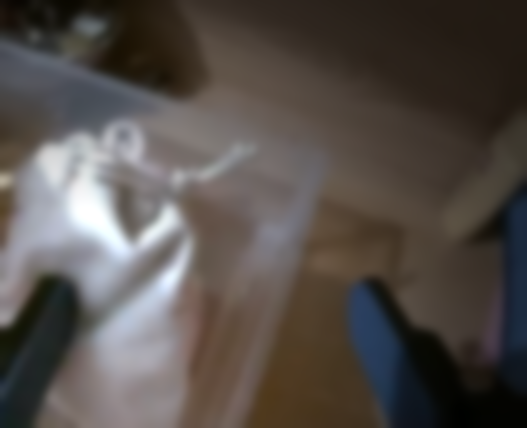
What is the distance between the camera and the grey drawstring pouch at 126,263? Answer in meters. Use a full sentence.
The camera's distance to the grey drawstring pouch at 126,263 comes out to 0.116 m.
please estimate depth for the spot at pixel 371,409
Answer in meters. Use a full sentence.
The camera depth at the spot at pixel 371,409 is 0.225 m.
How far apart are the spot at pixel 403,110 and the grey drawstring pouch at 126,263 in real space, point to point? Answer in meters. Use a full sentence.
As the crow flies, the spot at pixel 403,110 to the grey drawstring pouch at 126,263 is 0.248 m.
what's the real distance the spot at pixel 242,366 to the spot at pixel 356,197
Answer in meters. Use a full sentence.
From the spot at pixel 242,366 to the spot at pixel 356,197 it is 0.193 m.
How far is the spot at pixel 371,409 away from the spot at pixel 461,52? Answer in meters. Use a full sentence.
In the real scene, the spot at pixel 371,409 and the spot at pixel 461,52 are separated by 0.217 m, point to point.
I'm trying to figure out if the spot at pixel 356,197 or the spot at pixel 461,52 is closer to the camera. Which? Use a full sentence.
Measured from the camera, the closer of the spot at pixel 356,197 and the spot at pixel 461,52 is the spot at pixel 461,52.
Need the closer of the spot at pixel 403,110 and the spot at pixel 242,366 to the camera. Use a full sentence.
Looking at the spot at pixel 403,110 and the spot at pixel 242,366, the camera sits closer to the spot at pixel 242,366.
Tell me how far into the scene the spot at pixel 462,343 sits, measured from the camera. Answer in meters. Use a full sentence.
The range from the camera to the spot at pixel 462,343 is 0.262 m.
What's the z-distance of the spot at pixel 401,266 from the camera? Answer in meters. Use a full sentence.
The spot at pixel 401,266 is at a depth of 0.288 m.
